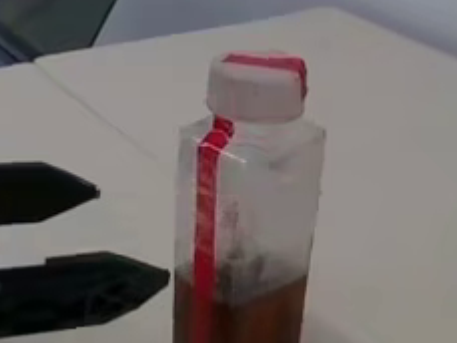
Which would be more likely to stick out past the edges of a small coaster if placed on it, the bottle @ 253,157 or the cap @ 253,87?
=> the bottle
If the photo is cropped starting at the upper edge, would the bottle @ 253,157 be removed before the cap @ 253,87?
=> no
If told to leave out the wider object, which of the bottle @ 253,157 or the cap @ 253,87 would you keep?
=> the cap
